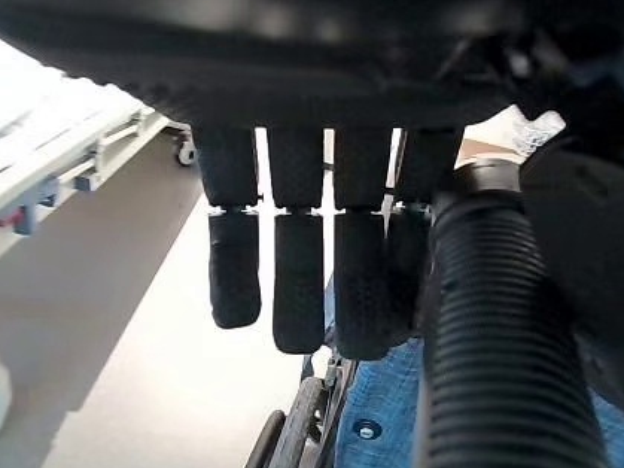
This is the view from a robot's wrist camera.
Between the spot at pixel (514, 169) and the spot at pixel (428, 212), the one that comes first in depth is the spot at pixel (514, 169).
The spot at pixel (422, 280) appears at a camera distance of 10.7 centimeters.
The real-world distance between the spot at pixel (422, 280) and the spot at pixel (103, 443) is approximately 66.5 centimeters.
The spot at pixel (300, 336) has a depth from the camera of 12.0 centimeters.
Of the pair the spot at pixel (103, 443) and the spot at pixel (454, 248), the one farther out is the spot at pixel (103, 443).
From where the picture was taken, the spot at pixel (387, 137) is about 9.3 centimeters away.
